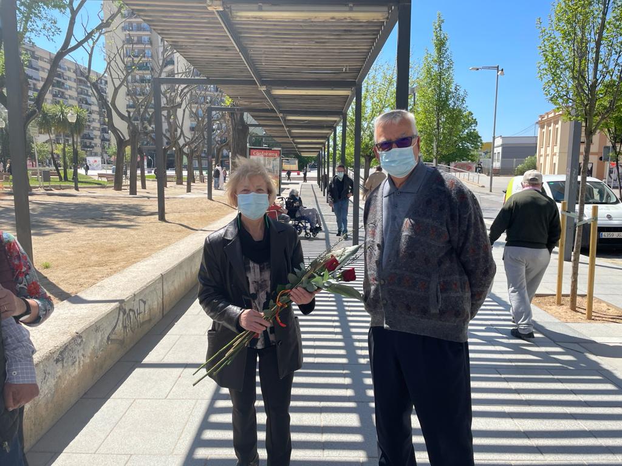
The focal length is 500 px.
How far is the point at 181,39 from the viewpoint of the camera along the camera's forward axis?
724 cm

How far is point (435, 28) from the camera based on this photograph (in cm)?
2442

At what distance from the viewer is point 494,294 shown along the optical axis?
24.3 feet

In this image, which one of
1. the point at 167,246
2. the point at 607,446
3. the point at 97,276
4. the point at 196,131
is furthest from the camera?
the point at 196,131

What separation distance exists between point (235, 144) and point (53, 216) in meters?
7.89

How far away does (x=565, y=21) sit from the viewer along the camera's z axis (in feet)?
22.0

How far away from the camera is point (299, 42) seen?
23.7ft

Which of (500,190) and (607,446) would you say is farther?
(500,190)

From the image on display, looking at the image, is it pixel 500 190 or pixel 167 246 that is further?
pixel 500 190

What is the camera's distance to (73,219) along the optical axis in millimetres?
14156

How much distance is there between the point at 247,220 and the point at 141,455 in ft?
5.53

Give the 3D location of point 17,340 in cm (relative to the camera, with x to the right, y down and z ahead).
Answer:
(-119, 43, 200)

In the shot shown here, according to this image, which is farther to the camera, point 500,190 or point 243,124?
point 500,190

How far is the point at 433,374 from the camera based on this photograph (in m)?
2.22

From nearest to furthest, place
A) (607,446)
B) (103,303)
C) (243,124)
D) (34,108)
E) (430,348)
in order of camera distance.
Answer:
1. (430,348)
2. (607,446)
3. (103,303)
4. (34,108)
5. (243,124)

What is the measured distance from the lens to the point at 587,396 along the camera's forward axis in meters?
4.04

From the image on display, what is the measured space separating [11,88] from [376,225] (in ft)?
12.9

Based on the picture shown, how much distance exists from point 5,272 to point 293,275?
4.22ft

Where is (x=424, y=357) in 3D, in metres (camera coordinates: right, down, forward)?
(0.52, 0.57, 2.25)

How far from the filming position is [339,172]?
13.1 meters

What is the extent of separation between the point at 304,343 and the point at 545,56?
531cm

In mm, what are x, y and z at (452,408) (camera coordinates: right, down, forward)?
(627, 778, 2199)

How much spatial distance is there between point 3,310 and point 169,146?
107ft
